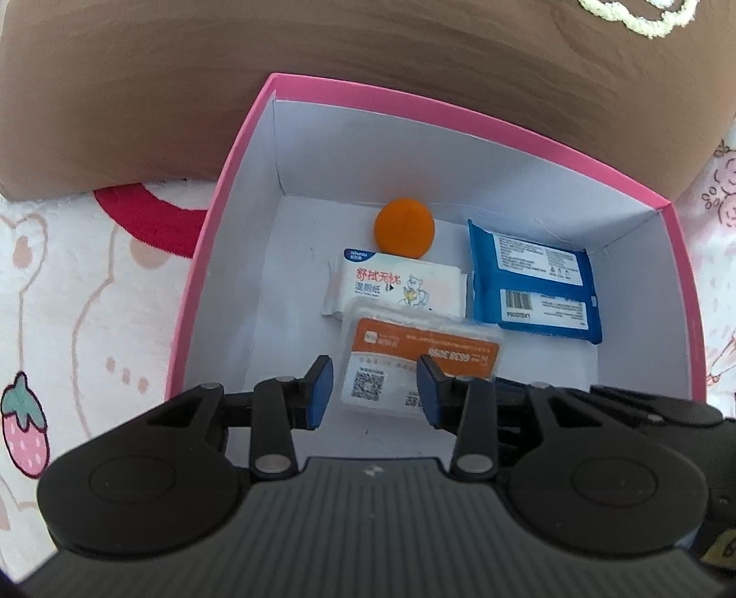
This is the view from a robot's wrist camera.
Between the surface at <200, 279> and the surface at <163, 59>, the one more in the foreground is the surface at <200, 279>.
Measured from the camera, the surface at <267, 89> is 13.7 centimeters away.
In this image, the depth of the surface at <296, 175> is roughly 21.6 centimeters.
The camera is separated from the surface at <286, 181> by 22.3 centimeters.
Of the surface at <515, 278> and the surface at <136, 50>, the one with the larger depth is the surface at <515, 278>.
